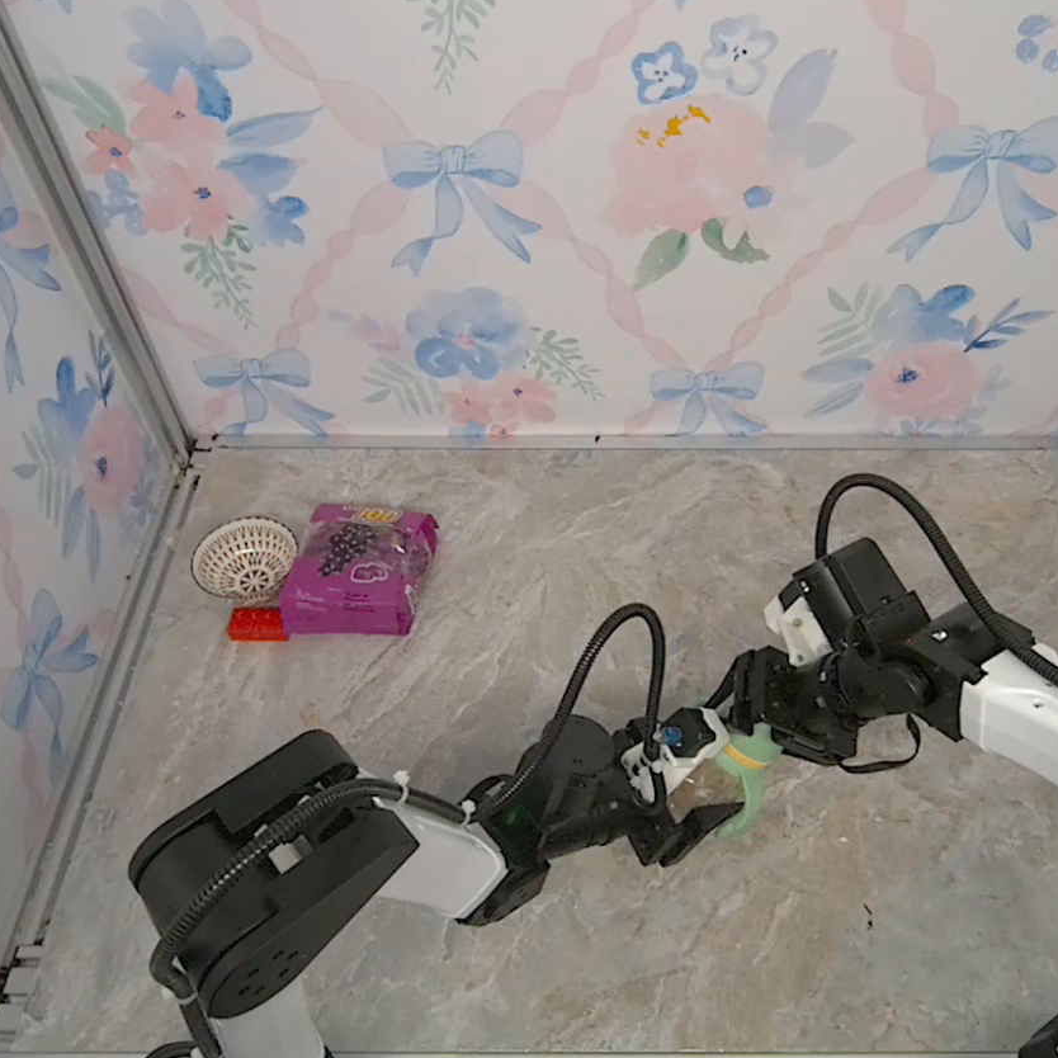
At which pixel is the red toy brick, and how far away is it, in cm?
(245, 622), 104.2 cm
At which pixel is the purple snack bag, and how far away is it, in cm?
(357, 567), 102.3 cm
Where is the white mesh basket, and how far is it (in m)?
(246, 556), 1.096 m
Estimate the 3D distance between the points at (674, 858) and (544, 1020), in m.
0.180
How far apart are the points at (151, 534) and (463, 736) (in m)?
0.522
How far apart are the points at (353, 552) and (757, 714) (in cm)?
50.5
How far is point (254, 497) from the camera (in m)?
1.183
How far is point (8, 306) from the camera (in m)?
0.918
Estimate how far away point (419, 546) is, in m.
1.066
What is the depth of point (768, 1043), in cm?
79.8
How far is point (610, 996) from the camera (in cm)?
82.2
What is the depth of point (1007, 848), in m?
0.903
